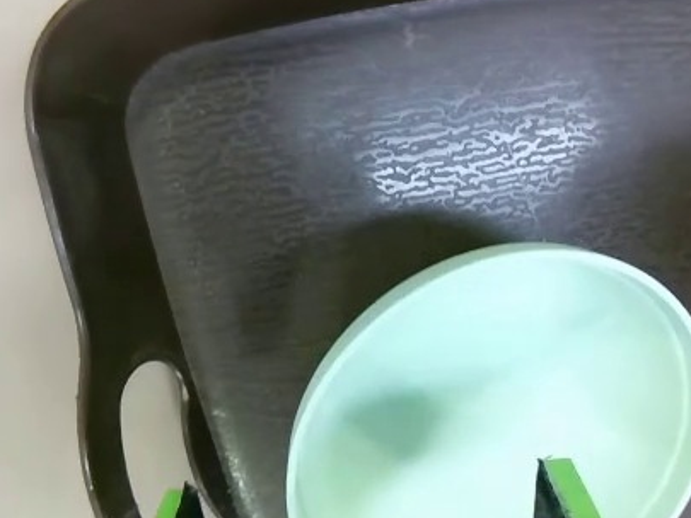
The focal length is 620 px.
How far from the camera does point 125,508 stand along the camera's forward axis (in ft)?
0.599

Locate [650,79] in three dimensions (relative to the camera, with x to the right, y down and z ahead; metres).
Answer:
(0.102, -0.060, 0.183)

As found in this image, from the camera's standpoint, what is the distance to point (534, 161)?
0.584ft

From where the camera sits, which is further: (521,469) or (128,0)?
(521,469)

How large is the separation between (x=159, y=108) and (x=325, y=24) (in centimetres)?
5.0

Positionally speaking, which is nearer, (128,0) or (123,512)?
(128,0)

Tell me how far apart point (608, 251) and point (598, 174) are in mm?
26

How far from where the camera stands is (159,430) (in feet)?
0.593

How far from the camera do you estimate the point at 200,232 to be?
16.9 cm

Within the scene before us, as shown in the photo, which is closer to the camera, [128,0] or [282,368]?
[128,0]

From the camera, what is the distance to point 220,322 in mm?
176

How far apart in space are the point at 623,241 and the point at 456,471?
0.092 m

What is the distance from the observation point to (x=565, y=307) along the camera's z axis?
0.562 ft

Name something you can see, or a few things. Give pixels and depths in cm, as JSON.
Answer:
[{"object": "tray", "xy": [365, 96], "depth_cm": 16.6}, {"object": "bowl", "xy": [502, 437], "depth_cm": 18.4}]

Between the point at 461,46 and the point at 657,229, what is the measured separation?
0.304ft

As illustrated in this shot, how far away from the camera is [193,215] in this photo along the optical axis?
6.59 inches

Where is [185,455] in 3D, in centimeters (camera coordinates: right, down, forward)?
(-5.1, 6.2, 18.4)

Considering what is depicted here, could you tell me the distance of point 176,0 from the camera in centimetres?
15.0
